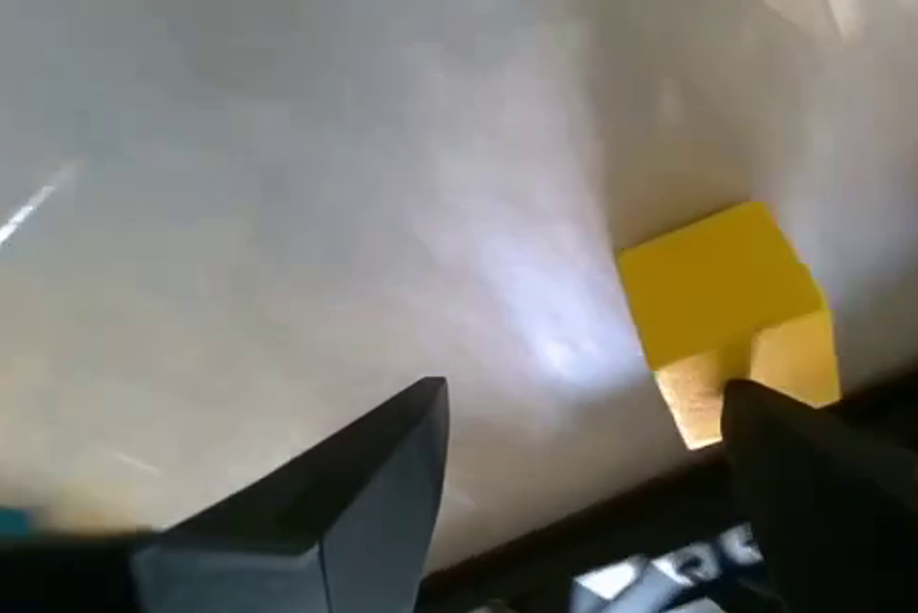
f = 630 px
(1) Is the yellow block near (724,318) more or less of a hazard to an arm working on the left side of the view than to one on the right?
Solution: less
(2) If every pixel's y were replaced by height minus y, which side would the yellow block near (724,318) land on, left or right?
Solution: right
